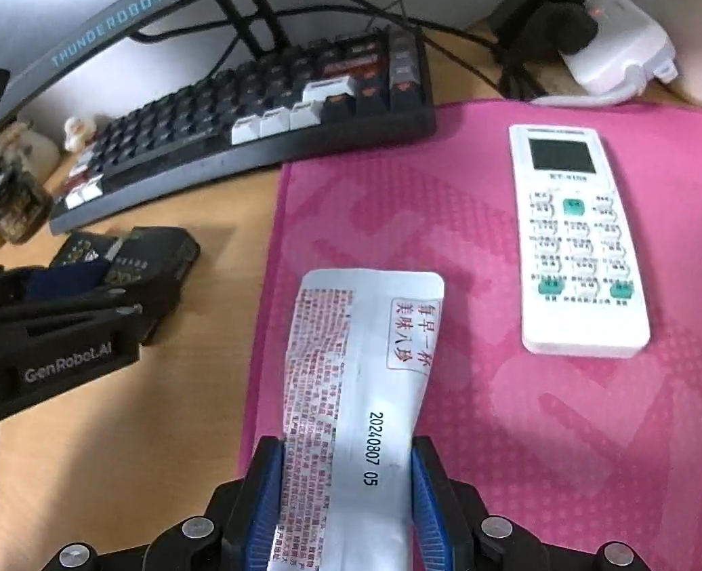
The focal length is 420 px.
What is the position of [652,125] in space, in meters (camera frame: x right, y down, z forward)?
(0.173, -0.100, 0.185)

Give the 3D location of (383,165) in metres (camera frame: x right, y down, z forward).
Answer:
(0.017, -0.062, 0.210)

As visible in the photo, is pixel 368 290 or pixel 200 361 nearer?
pixel 368 290

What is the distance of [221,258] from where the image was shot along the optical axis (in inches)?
8.31

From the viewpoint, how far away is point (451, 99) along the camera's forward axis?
23.8cm

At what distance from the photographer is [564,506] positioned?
0.342ft

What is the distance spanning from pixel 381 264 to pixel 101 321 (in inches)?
4.35

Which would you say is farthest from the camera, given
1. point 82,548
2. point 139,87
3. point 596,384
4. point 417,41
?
point 139,87

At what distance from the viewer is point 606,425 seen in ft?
0.374

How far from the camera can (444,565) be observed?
0.065 meters

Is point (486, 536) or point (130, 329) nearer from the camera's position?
point (486, 536)

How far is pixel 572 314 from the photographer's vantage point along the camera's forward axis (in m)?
0.121

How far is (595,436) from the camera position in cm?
11.4

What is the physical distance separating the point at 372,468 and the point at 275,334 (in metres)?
0.078

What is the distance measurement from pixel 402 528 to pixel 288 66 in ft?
0.897

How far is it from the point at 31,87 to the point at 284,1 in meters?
0.211

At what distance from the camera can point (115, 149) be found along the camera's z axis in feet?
0.932

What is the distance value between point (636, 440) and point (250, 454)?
13.9cm

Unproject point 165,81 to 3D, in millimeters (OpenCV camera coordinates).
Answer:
(-184, -214, 363)

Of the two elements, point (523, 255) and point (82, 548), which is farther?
point (523, 255)

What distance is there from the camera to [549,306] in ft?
0.411

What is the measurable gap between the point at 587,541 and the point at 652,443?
0.040 m

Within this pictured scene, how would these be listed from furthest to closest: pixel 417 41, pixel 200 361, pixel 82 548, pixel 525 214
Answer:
1. pixel 417 41
2. pixel 200 361
3. pixel 525 214
4. pixel 82 548
